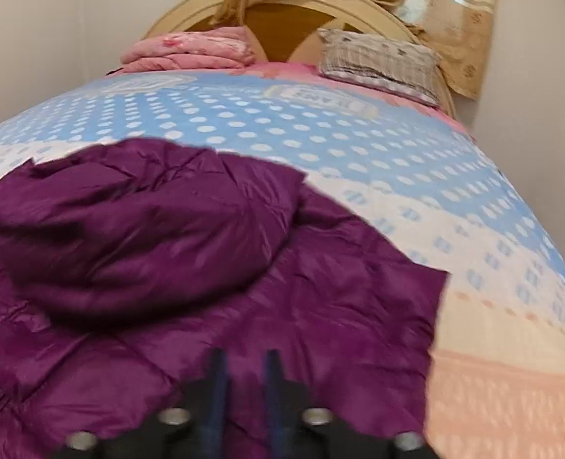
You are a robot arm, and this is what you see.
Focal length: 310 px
Q: Compare the depth of the patterned pillow @ 381,63 and the surface at 55,227; which is closer to the camera?
A: The surface at 55,227
Q: how far between the patterned pillow @ 381,63 and the pink folded quilt @ 192,47
A: 81 cm
Q: What depth would a depth sensor at the camera report for the pink folded quilt @ 192,47?
A: 111 cm
Q: What's the distance from my viewpoint to the surface at 47,396?
A: 10 cm
Q: Which one is more distant from the lens: the surface at 303,254 or the surface at 381,89?
A: The surface at 381,89
Q: Where along the depth axis is the surface at 442,106, counting from the camera?
A: 124 cm
Q: Which of the two, the surface at 426,117 or the surface at 287,339, is further from the camera?
A: The surface at 426,117
Q: Give me the direct distance from the surface at 303,254 to the surface at 426,117.
A: 93 cm
